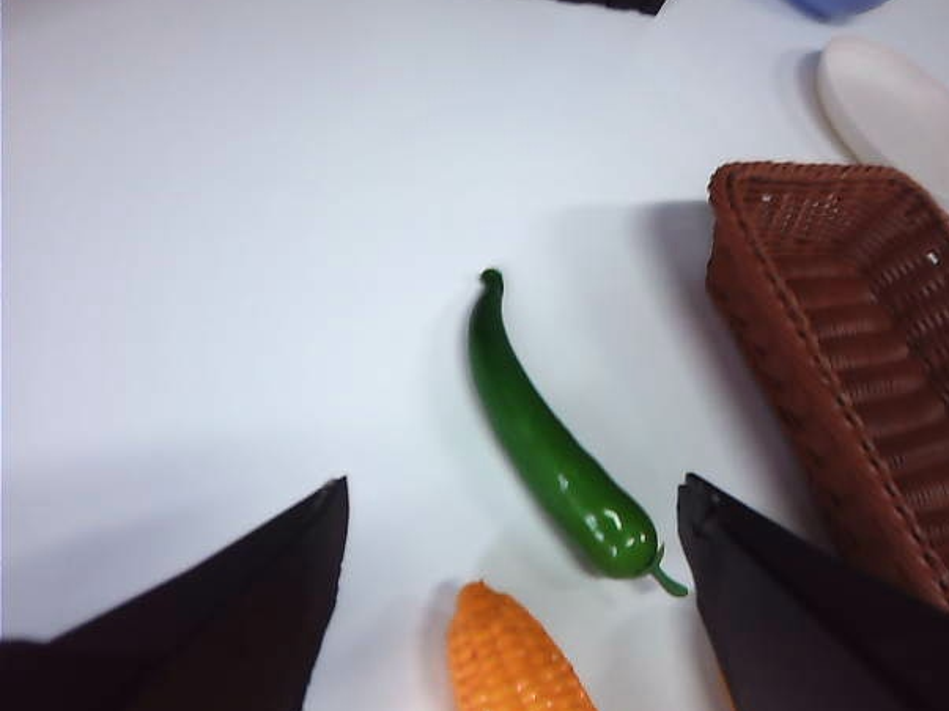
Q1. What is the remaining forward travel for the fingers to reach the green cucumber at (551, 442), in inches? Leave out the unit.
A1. 6

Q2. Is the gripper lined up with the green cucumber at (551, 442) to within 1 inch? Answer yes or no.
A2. no

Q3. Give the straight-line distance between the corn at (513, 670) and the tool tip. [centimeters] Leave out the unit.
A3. 12

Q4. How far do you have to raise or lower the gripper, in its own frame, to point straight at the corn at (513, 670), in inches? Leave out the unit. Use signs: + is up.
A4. -4

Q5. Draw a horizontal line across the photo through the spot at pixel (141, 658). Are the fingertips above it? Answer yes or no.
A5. yes

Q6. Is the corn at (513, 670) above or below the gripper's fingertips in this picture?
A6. below

